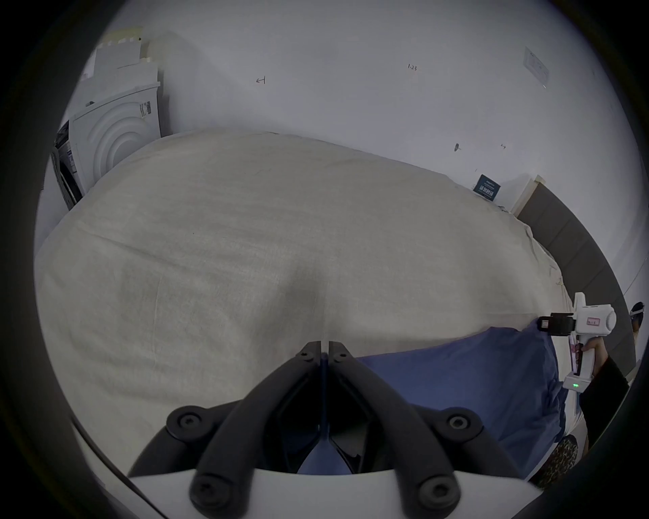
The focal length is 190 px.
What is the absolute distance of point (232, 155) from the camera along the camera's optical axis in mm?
467

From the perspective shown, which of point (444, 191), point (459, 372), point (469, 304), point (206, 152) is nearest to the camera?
point (459, 372)

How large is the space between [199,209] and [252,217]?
10.7cm

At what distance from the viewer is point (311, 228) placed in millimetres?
305

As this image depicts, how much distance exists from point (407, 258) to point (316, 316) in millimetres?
186

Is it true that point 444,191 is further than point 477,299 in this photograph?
Yes

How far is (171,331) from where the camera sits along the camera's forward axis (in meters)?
0.16

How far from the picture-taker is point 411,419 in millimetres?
43

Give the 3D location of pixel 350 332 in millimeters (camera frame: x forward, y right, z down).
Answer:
(207, 28, 83)

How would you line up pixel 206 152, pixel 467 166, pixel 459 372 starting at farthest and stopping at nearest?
pixel 467 166
pixel 206 152
pixel 459 372

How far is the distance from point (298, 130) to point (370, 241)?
0.76 m

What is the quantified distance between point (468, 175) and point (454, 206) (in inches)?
19.38

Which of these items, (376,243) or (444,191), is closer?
(376,243)

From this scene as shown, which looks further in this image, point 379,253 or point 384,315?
point 379,253

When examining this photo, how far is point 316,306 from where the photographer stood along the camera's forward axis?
8.68 inches

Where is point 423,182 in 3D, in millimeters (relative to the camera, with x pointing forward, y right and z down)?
(610, 363, -286)

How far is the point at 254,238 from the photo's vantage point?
0.889ft

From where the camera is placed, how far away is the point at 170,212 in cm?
27.4

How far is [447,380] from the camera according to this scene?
6.81 inches

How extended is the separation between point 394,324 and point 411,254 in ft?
0.47

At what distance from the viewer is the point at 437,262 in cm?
31.4

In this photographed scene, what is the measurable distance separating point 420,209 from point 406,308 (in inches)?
12.18

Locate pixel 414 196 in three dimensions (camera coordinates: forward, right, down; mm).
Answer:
(489, 254, -181)
